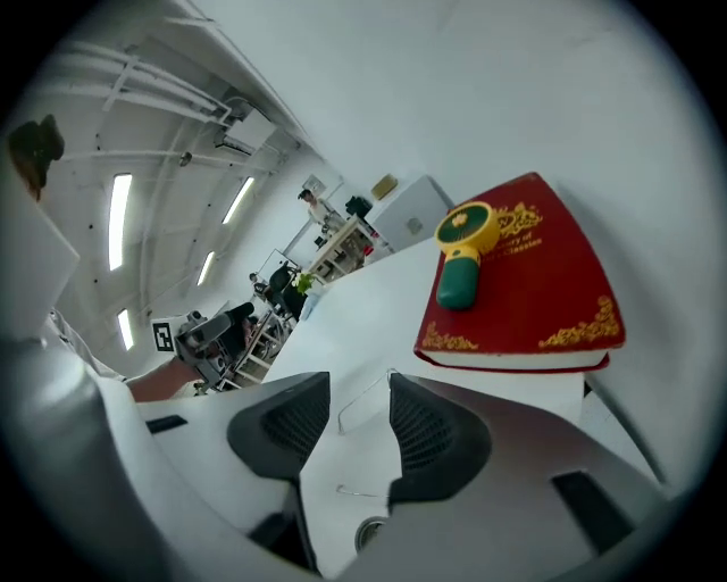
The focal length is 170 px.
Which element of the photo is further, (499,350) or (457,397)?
(499,350)

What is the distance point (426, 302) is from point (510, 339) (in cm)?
16.8

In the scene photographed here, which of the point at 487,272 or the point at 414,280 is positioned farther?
the point at 414,280

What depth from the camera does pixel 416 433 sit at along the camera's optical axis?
6.6 centimetres

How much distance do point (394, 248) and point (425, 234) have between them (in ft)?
0.475

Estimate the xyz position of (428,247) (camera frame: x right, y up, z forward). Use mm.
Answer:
(147, 99, 373)

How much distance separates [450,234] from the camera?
0.190 metres

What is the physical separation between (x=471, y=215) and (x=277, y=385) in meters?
0.244

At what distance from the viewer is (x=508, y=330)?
110 millimetres

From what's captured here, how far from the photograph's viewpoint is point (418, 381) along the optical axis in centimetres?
8.0

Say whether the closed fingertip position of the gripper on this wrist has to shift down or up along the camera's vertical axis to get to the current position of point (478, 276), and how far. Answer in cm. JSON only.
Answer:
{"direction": "up", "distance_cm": 6.7}

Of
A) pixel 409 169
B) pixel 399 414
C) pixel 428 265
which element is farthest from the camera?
pixel 409 169

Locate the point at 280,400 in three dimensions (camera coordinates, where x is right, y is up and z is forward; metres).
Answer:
(-0.036, -0.047, 0.061)

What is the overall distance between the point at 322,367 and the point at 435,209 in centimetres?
69.8

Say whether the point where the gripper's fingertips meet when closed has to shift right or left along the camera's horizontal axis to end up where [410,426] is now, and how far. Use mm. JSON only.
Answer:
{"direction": "right", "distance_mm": 30}

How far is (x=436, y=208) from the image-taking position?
24.97 inches

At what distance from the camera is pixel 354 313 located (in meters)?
0.449

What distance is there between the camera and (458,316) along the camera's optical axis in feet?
0.509

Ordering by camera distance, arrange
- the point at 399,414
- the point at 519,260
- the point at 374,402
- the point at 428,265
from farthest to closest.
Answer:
the point at 428,265 → the point at 374,402 → the point at 519,260 → the point at 399,414

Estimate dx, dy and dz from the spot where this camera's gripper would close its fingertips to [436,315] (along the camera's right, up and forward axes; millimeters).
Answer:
(86, 26, 71)

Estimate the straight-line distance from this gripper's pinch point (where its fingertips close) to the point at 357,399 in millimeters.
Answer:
185

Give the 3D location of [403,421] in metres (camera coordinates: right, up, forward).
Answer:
(0.021, -0.069, 0.076)

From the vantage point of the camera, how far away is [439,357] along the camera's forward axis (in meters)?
0.163

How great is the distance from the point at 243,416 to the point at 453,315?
0.581 feet

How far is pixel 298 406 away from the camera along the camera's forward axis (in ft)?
0.223

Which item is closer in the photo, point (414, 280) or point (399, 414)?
point (399, 414)

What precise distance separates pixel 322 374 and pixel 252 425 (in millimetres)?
51
